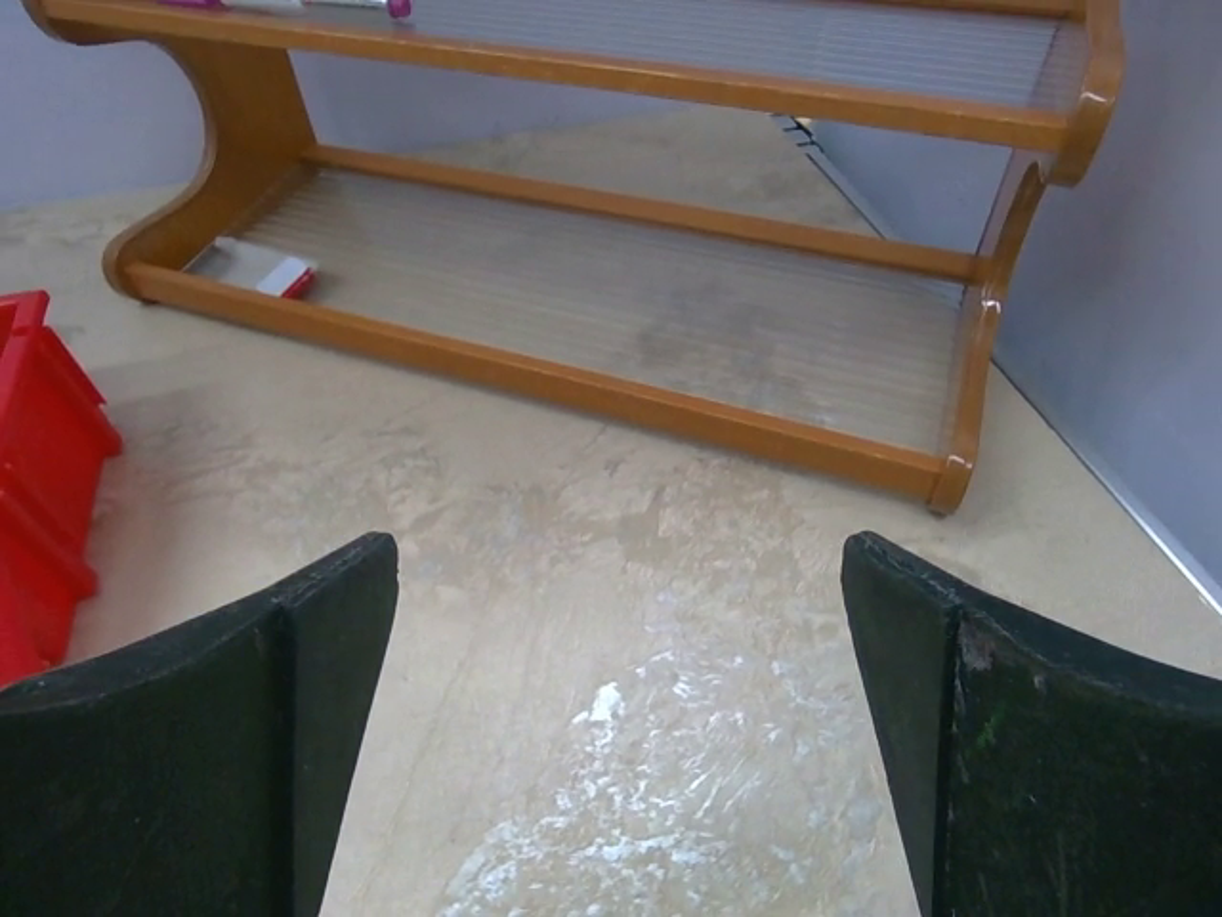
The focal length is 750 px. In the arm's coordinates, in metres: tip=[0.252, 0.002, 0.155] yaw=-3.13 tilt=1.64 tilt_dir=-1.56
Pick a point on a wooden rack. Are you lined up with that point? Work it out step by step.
Wooden rack: at (573, 392)
Spot straight below the gripper: (642, 806)
Error right in the picture: about -0.030 m
Error up in the picture: about 0.192 m
Picture right, in the arm's axes = (cos(yaw), sin(yaw)) = (cos(-3.13), sin(-3.13)) = (-1.000, -0.012)
Picture up, in the arm's axes = (-sin(yaw), cos(yaw)) = (0.012, -1.000)
Move = error right * picture right + error up * picture up = -0.030 * (-1.000, -0.012) + 0.192 * (0.012, -1.000) = (0.032, -0.192) m
New position = tip + move = (0.252, 0.002) + (0.032, -0.192) = (0.284, -0.190) m
Distance to move = sqrt(0.032^2 + (-0.192)^2) = 0.195 m
Lined up (within 0.02 m)? 0.195 >= 0.02, so no
